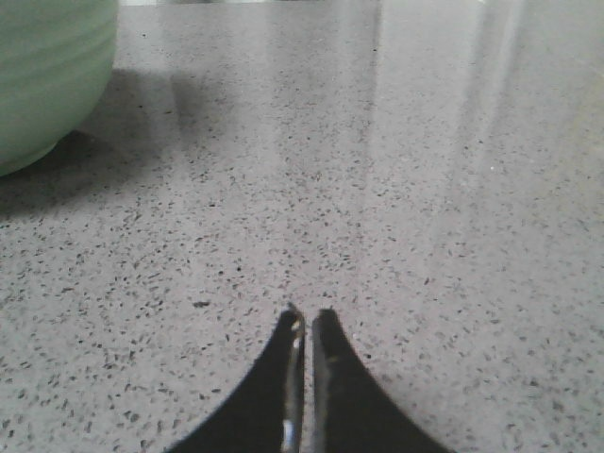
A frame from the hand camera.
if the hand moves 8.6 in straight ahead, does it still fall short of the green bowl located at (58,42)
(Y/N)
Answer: N
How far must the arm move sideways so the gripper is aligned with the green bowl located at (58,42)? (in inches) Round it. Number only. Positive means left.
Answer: 4
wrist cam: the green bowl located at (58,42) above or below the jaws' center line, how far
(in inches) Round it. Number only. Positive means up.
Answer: 3
